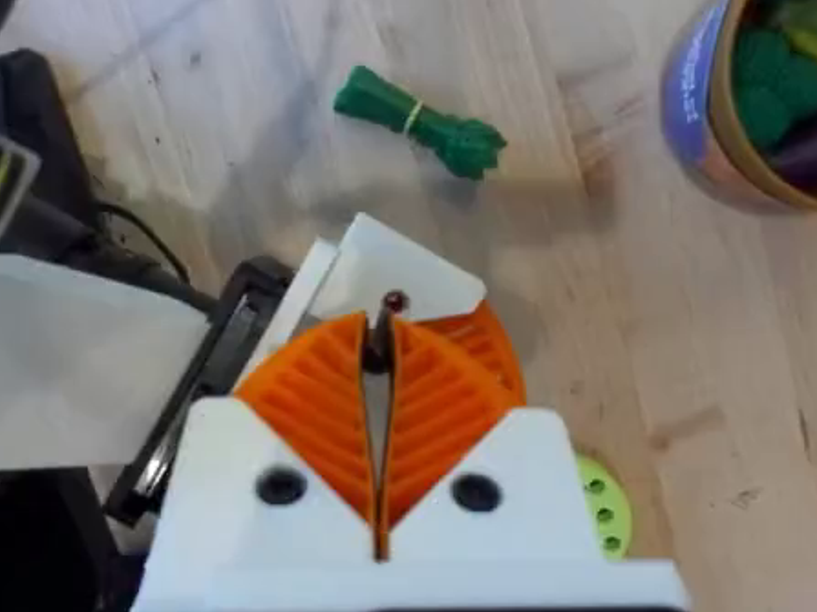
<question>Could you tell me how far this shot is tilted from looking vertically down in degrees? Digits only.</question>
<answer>7</answer>
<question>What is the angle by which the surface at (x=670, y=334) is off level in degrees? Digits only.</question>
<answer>0</answer>
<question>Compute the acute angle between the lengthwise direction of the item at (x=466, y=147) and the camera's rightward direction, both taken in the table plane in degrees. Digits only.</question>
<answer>29</answer>
